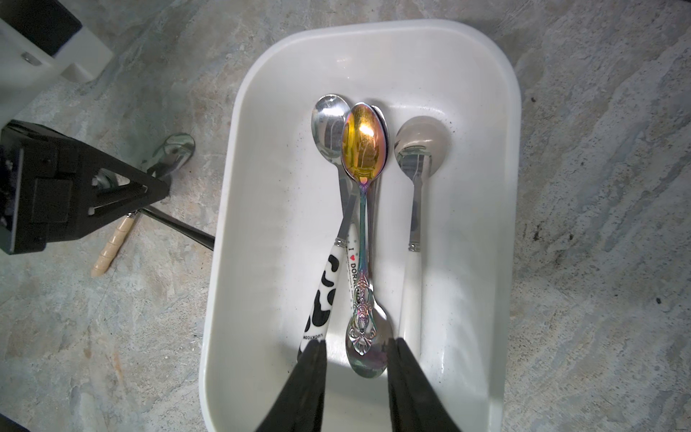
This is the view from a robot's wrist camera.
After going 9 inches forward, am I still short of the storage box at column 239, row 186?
nope
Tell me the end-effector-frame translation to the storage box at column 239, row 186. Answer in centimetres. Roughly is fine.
8 centimetres left / 3 centimetres up / 9 centimetres forward
